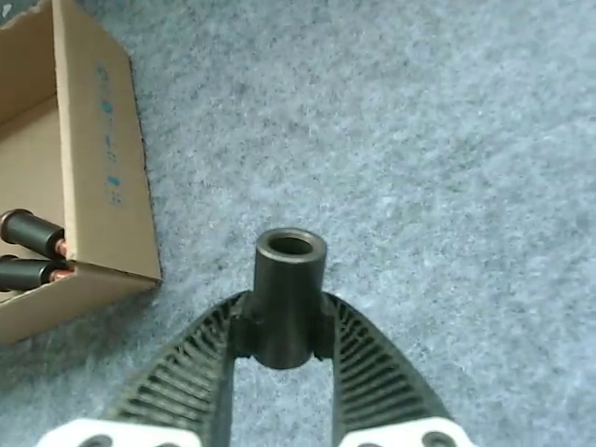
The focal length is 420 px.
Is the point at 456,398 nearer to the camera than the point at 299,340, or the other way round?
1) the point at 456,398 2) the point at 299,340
2
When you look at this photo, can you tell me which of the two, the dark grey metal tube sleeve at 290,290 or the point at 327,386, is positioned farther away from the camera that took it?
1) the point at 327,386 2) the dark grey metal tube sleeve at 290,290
1
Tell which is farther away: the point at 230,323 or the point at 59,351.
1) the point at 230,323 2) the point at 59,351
2
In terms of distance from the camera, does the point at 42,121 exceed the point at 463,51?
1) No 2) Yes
2
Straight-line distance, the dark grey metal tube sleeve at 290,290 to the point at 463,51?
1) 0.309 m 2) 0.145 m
2
